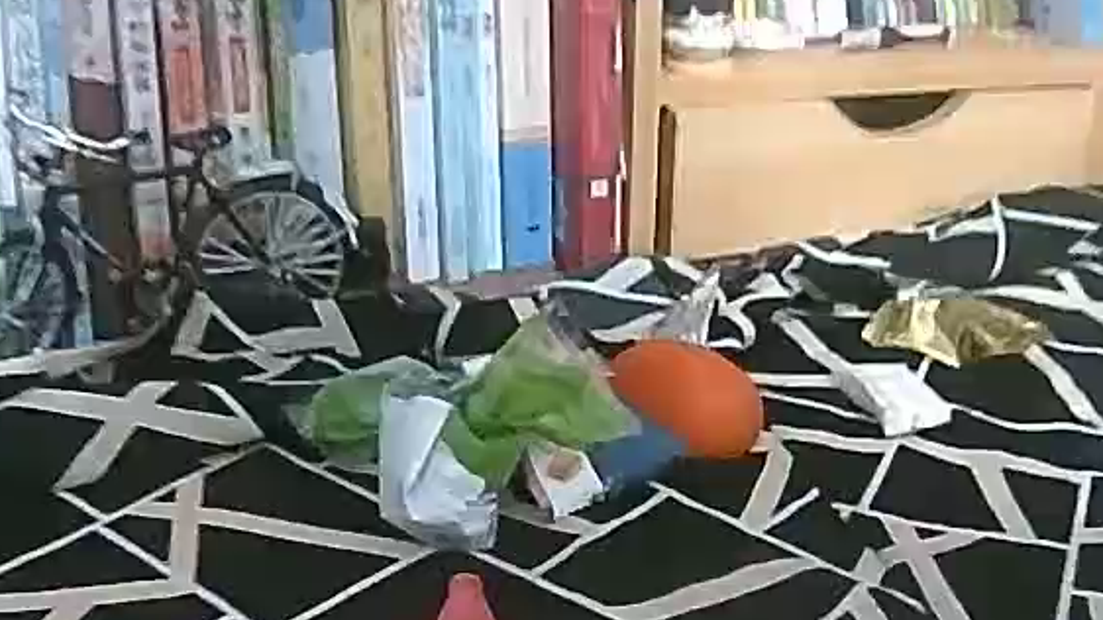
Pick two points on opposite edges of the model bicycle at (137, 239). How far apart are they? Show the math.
True span ~ 7.9 cm
Endpoints: (120, 138), (153, 331)
Apparent span = sqrt((153 - 120)**2 + (331 - 138)**2) = 196 px
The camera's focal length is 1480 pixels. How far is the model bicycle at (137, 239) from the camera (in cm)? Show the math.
Depth = focal length * true span / apparent span = 1480 * 7.9 / 196 = 59.7 cm
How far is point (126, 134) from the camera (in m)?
0.567
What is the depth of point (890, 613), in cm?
41.6
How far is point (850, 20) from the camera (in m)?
0.690
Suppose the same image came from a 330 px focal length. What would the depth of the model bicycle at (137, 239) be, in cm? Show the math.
Depth = focal length * true span / apparent span = 330 * 7.9 / 196 = 13.3 cm
